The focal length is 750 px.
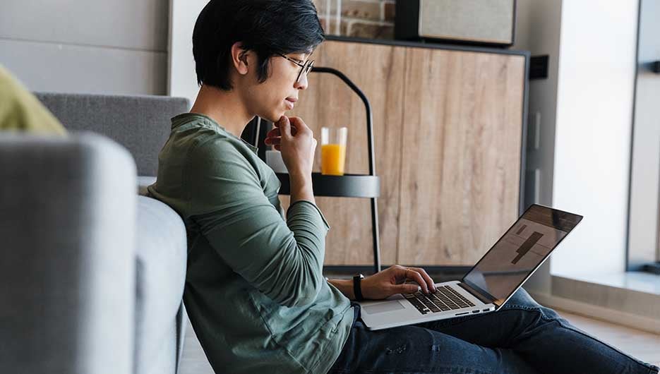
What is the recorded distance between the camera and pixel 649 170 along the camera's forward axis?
3.38 m

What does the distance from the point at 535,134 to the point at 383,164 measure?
769mm

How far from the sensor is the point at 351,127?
3055 mm

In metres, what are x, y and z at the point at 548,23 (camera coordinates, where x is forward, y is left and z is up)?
(3.35, -0.97, 0.73)

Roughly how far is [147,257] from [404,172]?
260cm

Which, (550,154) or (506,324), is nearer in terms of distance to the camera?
(506,324)

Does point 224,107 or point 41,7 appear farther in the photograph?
point 41,7

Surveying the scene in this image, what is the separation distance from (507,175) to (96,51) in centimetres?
182

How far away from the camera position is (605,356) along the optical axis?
47.6 inches

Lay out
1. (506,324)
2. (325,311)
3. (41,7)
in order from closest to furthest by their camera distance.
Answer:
(325,311)
(506,324)
(41,7)

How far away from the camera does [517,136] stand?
3.28 metres

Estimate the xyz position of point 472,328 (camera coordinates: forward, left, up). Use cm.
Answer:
(131, -25, -25)

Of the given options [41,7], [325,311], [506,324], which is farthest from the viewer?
[41,7]

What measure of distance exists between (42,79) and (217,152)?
7.68 ft

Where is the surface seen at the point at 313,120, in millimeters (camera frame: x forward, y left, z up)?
(3027, 68, 269)

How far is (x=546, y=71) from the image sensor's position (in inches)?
131

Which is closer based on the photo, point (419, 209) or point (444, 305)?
point (444, 305)

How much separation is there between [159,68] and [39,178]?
283cm

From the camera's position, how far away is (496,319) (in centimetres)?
130

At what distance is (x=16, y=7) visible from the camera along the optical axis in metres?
2.96

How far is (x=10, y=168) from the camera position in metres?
0.42

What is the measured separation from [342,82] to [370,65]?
15 centimetres

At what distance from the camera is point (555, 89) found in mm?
3281
